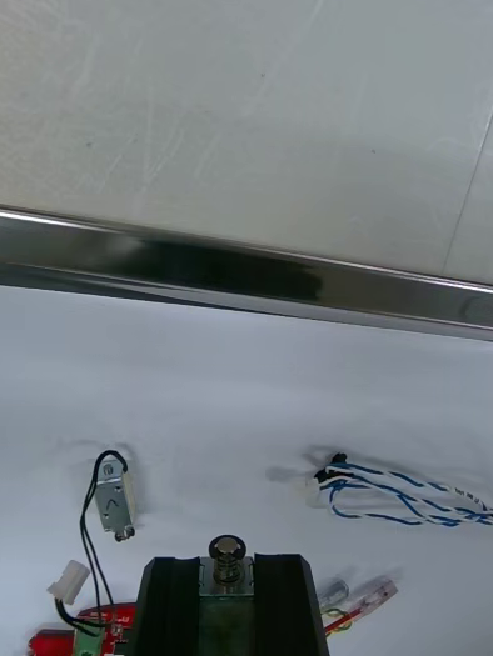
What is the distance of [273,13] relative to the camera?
125 mm

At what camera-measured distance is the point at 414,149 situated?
5.56 inches

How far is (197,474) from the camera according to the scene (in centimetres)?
16.9

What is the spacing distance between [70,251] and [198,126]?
0.051 meters

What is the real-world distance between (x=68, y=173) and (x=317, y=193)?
0.069m

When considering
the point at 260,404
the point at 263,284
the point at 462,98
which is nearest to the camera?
the point at 263,284

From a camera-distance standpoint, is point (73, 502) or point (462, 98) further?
point (73, 502)

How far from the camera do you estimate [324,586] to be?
0.197m

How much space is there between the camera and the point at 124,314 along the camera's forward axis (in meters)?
0.146

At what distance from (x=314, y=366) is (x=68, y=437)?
0.083 meters

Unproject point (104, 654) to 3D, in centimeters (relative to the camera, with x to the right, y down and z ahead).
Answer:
(-5.6, 12.9, 18.8)

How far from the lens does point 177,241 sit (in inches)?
4.39

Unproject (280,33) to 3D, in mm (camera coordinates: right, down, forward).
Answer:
(9, -75, 127)

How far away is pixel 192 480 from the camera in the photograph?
17.0cm

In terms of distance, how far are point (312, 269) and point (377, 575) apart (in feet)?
0.478

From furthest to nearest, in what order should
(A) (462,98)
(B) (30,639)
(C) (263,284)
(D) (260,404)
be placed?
(B) (30,639)
(D) (260,404)
(A) (462,98)
(C) (263,284)

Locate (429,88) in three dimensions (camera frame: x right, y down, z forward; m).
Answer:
(0.050, -0.065, 0.136)

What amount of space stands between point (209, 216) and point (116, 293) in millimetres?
35

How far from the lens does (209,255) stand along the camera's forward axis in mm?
113

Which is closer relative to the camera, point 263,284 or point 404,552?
point 263,284

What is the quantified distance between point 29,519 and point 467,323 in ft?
0.505

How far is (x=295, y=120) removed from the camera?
0.135 metres
